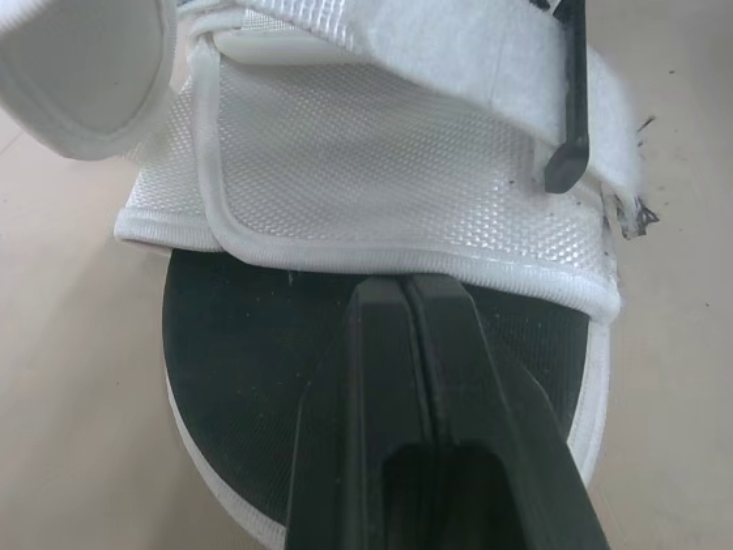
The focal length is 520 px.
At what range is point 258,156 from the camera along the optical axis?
11.4 cm

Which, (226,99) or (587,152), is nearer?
(587,152)

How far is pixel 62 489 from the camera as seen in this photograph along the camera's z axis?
0.098 m

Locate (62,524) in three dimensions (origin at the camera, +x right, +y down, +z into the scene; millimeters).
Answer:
(-56, 46, 94)

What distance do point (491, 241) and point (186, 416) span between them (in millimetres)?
67

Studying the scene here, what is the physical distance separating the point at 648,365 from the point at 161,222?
104mm

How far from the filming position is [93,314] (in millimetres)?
127

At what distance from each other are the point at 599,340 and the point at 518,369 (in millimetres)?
32

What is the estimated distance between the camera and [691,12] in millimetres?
172

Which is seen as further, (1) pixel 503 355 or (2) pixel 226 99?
(2) pixel 226 99

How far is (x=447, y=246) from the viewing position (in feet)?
0.312

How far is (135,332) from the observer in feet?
0.388

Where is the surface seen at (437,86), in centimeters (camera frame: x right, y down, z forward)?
(1.0, -2.6, 7.0)

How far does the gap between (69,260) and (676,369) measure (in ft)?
0.495

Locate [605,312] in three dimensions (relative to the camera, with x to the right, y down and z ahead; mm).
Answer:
(45, 7, 98)

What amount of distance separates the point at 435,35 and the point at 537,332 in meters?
0.054

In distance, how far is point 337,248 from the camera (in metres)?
0.103

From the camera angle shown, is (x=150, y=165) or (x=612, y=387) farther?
(x=150, y=165)

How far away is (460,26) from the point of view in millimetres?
71

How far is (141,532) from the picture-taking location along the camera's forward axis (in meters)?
0.090

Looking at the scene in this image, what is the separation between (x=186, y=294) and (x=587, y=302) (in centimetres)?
9.0
